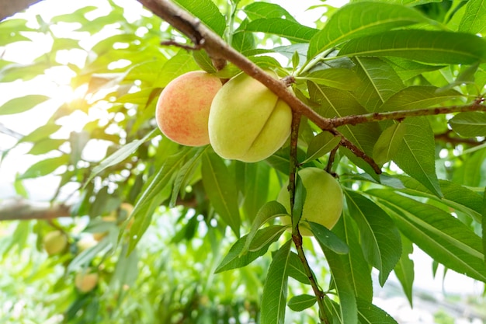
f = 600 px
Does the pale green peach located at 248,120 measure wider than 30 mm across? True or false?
True

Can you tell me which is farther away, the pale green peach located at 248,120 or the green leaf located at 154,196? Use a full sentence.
Comparing the green leaf located at 154,196 and the pale green peach located at 248,120, the more distant object is the green leaf.

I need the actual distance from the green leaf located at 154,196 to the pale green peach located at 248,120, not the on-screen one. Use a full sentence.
The Euclidean distance from the green leaf located at 154,196 to the pale green peach located at 248,120 measures 0.156 m.

